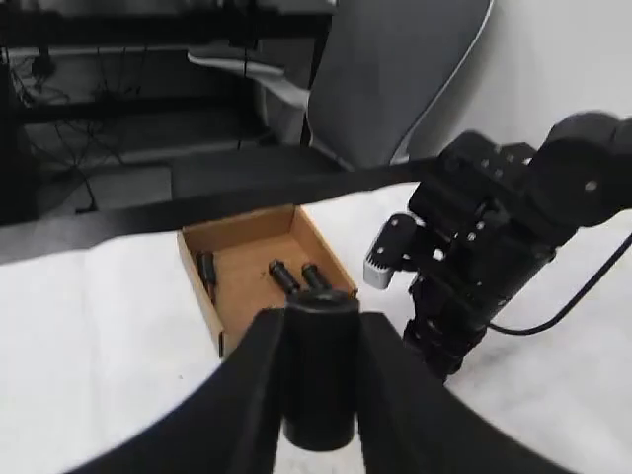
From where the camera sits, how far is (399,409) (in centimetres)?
7.6

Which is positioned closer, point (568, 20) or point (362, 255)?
point (362, 255)

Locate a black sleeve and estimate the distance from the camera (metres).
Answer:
[318, 385], 0.105 metres

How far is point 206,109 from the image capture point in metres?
2.284

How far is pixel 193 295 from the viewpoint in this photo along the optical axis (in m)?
0.536

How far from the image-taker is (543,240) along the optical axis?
0.332m

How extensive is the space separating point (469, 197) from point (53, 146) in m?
1.971

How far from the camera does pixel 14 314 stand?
493mm

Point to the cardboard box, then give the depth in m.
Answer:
(201, 295), 0.492 m

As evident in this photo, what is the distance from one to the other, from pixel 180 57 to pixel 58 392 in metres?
2.404

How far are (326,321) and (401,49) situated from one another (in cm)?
101.7

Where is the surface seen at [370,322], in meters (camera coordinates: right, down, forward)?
(0.012, 0.024, 0.108)

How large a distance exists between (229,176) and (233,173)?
0.018 meters

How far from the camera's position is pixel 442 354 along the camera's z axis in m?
0.392

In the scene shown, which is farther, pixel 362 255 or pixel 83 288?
pixel 362 255

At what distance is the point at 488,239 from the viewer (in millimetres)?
354

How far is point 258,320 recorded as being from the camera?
0.108 metres

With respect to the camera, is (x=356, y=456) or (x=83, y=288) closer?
(x=356, y=456)

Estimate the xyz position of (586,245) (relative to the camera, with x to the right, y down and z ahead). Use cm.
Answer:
(38.1, 4.2, 69.7)
